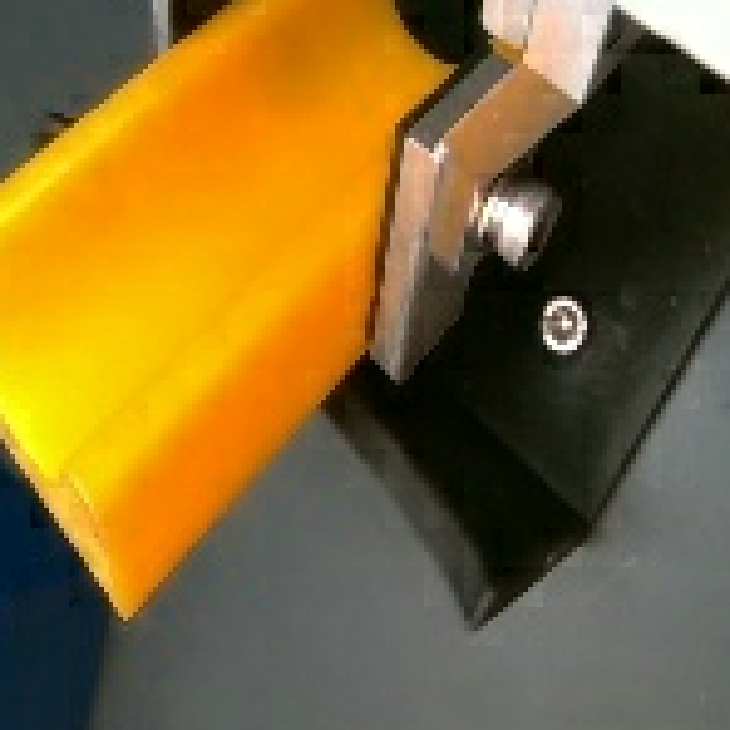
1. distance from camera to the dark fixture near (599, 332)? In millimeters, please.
178 mm
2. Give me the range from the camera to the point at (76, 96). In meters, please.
0.260 m
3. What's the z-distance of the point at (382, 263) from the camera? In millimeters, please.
135 mm
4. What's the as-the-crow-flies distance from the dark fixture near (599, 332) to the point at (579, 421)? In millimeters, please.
15 mm
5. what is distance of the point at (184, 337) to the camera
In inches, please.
4.8 in
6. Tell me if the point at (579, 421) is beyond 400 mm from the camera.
no
